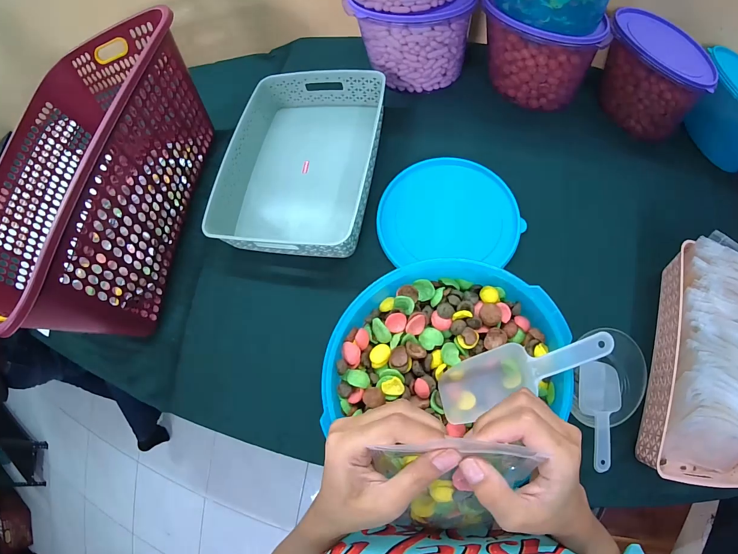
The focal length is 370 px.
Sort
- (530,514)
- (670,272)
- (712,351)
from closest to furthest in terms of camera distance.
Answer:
(530,514) → (712,351) → (670,272)

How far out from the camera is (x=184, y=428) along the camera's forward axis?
125.9 centimetres

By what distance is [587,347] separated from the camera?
251 millimetres

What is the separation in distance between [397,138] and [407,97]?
0.090 metres

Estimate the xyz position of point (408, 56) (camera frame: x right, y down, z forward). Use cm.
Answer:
(6.0, -35.3, 51.1)

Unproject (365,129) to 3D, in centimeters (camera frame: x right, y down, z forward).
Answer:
(-0.7, -24.8, 58.8)

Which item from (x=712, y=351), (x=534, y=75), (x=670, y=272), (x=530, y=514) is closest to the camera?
(x=530, y=514)

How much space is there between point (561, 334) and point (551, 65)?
0.420 m

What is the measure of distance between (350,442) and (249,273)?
0.422 metres

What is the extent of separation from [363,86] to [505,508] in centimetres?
60.7

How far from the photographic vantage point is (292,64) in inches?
27.69

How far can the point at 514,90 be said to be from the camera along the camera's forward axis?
530mm

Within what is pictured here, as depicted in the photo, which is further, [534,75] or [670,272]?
[534,75]

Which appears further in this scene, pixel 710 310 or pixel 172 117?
pixel 172 117

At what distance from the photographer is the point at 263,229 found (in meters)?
0.546

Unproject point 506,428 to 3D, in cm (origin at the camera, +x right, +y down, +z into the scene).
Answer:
(7.1, 7.7, 16.9)

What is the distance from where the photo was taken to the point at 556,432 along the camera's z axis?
0.533ft

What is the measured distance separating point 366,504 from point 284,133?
60.2 cm

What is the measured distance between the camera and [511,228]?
483mm

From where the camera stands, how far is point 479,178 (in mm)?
509

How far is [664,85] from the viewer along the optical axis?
1.247 ft

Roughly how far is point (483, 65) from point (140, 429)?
1.504m
